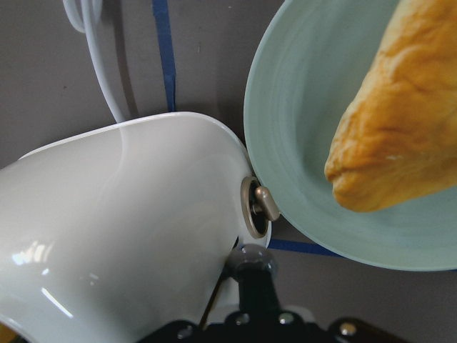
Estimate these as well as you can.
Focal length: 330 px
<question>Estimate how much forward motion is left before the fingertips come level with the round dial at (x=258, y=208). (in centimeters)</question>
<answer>4.7 cm</answer>
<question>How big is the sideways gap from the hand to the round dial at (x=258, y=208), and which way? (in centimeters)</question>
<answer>right: 0.5 cm</answer>
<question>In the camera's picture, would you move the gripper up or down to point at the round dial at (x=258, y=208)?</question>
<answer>up</answer>
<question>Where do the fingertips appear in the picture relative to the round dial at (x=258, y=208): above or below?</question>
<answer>below</answer>
